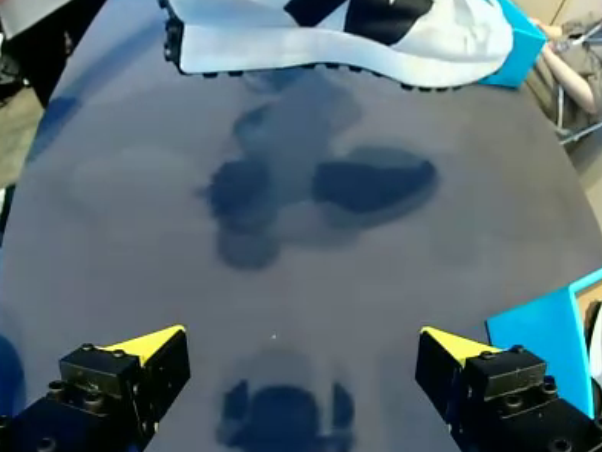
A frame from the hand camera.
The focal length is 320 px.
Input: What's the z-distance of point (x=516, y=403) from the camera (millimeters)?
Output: 62
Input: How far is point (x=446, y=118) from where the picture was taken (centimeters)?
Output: 45.8
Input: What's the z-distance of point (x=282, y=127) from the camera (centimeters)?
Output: 42.6
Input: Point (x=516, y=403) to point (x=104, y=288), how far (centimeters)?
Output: 38.4
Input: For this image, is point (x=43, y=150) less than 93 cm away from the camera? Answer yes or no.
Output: Yes.
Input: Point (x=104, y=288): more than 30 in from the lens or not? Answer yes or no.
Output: No.
